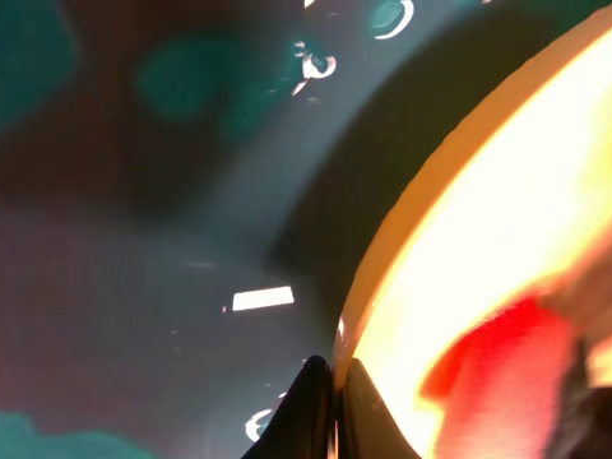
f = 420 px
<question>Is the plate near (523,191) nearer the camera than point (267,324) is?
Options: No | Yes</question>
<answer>Yes</answer>
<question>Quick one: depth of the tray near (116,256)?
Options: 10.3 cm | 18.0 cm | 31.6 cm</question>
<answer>10.3 cm</answer>
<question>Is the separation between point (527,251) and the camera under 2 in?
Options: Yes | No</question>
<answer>No</answer>
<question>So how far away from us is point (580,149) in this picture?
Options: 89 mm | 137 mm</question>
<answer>89 mm</answer>
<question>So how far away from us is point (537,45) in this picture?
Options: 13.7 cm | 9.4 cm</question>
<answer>9.4 cm</answer>
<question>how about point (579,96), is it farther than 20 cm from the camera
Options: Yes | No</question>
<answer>No</answer>
